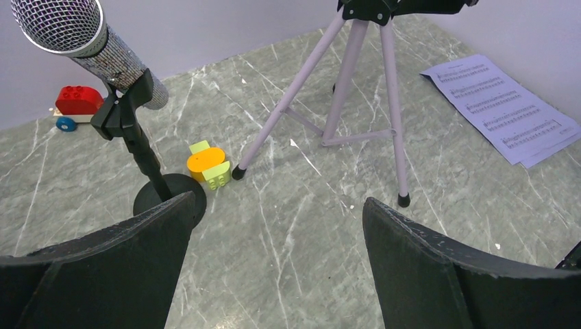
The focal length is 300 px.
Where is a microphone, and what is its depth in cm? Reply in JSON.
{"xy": [65, 27], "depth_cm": 19.2}
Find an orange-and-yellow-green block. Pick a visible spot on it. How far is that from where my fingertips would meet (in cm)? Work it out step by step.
Where the fingertips would meet: at (277, 201), depth ≈ 14.9 cm
Orange-and-yellow-green block: at (208, 166), depth ≈ 48.2 cm
Forward = object depth − fingertip depth = 48.2 − 14.9 = 33.3 cm
Right of the fingertips ≈ -12.6 cm
Down from the fingertips ≈ -1.8 cm
Distance = √(forward² + right² + down²) = √(33.3² + (-12.6)² + (-1.8)²) = 35.6 cm
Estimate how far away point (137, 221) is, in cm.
10.2
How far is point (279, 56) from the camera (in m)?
0.705
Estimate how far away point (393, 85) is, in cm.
36.7
